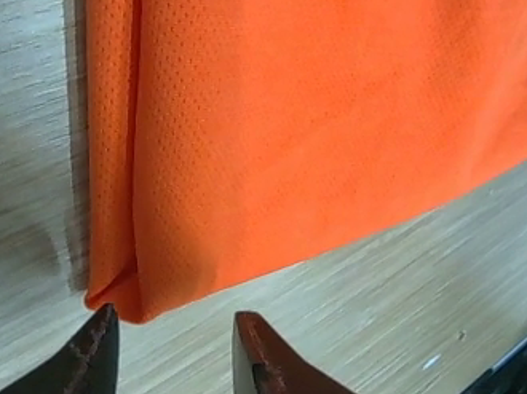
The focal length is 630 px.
Is the closest approach of the TCP's axis to the orange cloth seen at [336, 39] within 3 cm? Format: JSON Answer: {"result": false}
How far away along the pointing direction is the orange cloth seen at [336, 39] from the gripper fingertips (centimetres)? Format: JSON Answer: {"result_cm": 5}
